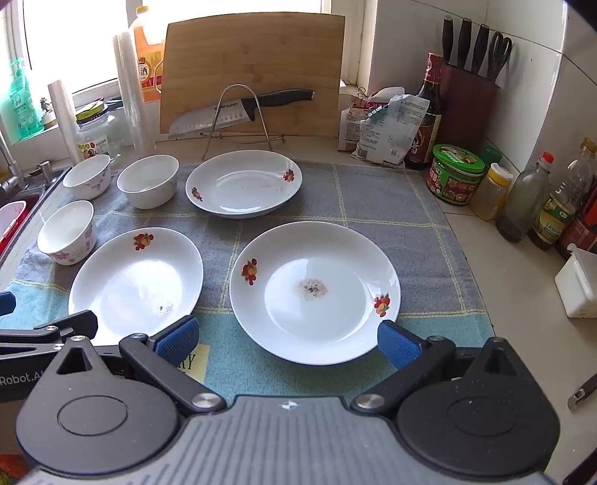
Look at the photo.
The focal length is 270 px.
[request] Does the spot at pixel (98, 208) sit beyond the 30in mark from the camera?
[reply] no
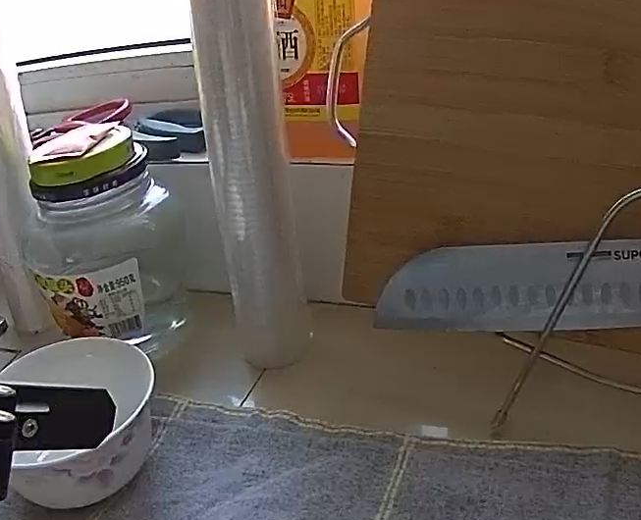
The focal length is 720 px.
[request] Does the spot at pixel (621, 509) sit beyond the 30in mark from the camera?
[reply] no
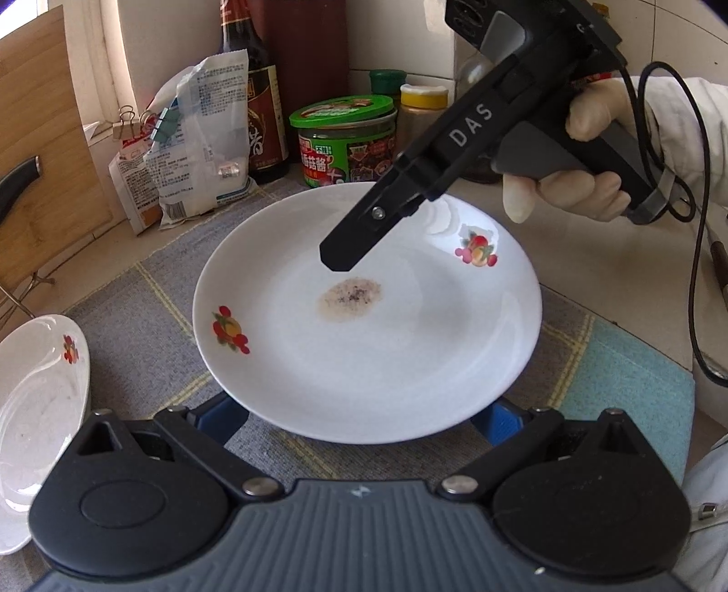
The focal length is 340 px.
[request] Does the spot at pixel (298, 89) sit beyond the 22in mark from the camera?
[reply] no
